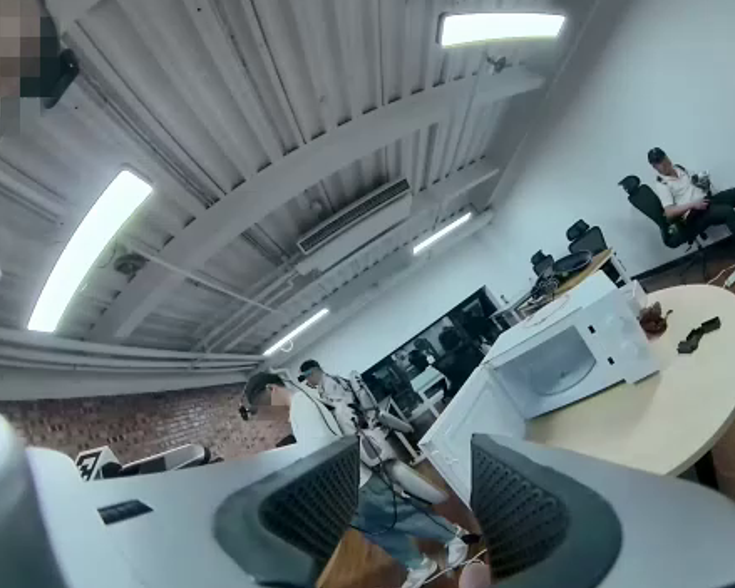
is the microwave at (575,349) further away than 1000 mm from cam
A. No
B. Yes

A

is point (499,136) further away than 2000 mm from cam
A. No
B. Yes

B

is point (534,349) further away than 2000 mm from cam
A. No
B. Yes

A

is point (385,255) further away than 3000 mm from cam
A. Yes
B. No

A

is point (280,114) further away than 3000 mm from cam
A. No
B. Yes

A

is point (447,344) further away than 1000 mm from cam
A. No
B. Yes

B

